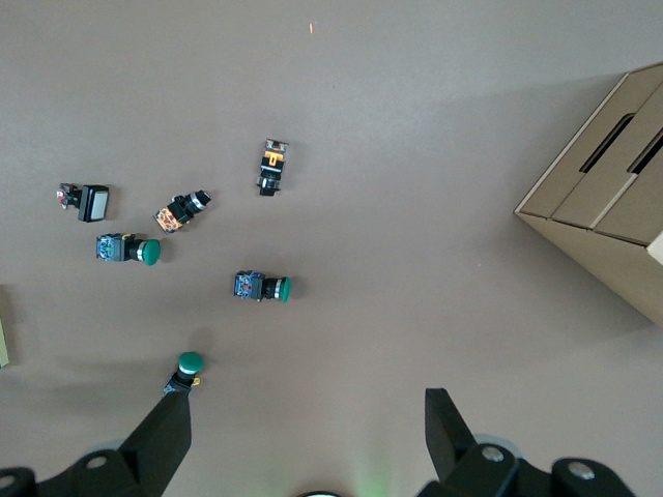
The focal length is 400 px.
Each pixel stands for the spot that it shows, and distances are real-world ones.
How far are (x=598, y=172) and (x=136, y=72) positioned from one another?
604mm

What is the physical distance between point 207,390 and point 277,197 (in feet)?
1.098

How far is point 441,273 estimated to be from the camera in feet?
2.012

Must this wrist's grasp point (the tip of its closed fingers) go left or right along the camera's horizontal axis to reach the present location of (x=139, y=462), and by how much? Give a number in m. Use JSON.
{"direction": "left", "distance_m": 0.044}

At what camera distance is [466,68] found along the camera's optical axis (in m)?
0.549

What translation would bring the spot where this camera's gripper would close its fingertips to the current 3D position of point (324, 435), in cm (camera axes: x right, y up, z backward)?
(-0.5, -25.2, -50.7)

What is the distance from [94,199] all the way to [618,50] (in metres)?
0.750

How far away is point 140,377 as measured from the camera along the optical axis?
638 millimetres

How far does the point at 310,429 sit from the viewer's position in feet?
2.190

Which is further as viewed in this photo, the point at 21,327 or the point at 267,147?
the point at 21,327

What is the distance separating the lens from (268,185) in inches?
21.65

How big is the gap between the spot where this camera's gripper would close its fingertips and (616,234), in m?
0.373

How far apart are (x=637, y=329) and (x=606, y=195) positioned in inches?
13.44

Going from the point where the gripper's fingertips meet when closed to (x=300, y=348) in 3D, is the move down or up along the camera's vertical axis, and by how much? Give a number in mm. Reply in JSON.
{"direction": "down", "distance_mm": 96}

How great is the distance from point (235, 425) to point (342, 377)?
7.73 inches

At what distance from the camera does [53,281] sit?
599 mm

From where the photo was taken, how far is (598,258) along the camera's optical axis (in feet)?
1.610

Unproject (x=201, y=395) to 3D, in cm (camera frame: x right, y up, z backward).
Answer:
(-21.5, -23.5, -64.8)

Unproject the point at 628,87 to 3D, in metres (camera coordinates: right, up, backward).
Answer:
(0.391, 0.217, -0.528)

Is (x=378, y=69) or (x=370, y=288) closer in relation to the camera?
(x=378, y=69)

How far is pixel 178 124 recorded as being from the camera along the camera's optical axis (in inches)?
21.82

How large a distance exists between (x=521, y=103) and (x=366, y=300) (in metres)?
0.362

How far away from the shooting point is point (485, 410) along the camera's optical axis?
669 mm

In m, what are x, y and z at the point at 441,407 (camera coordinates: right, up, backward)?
(0.035, -0.051, -0.130)
